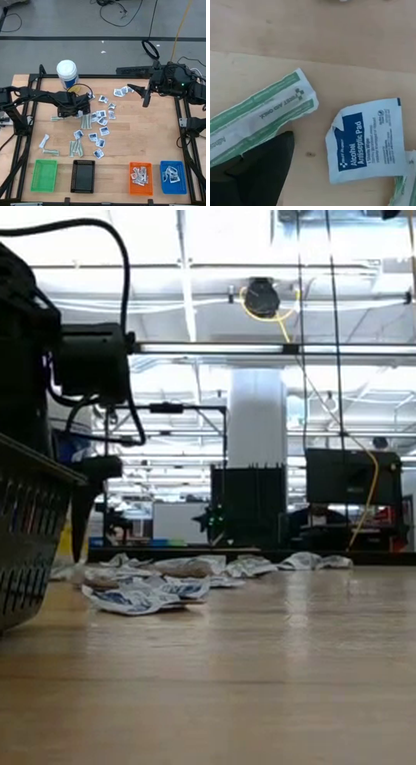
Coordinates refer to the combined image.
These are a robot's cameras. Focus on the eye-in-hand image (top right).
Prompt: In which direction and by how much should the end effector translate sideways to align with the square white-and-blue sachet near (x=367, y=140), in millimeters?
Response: Close to 6 mm right.

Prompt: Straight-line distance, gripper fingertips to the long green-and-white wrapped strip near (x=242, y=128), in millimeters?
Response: Around 65 mm to the long green-and-white wrapped strip near (x=242, y=128).

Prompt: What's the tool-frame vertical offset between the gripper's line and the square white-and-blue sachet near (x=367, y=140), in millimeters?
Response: I'd say 4 mm down.

